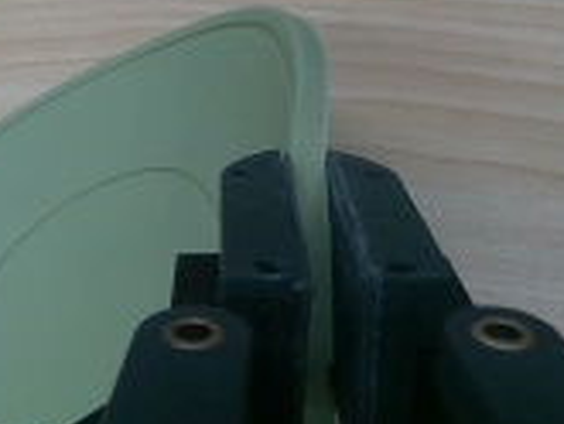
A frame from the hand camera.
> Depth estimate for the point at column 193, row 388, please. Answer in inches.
2.5 in
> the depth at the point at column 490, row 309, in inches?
3.0 in
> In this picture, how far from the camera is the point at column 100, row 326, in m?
0.172 m
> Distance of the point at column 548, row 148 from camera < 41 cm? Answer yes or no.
yes
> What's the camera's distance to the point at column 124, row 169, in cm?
18.7 cm
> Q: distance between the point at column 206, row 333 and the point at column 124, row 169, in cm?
12.0 cm
